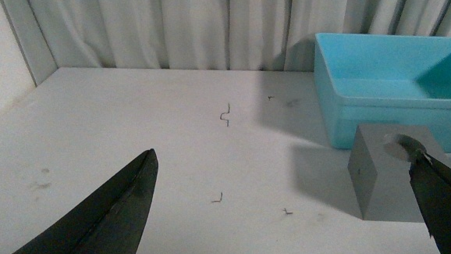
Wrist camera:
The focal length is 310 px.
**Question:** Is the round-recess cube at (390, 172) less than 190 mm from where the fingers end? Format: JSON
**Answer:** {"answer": false}

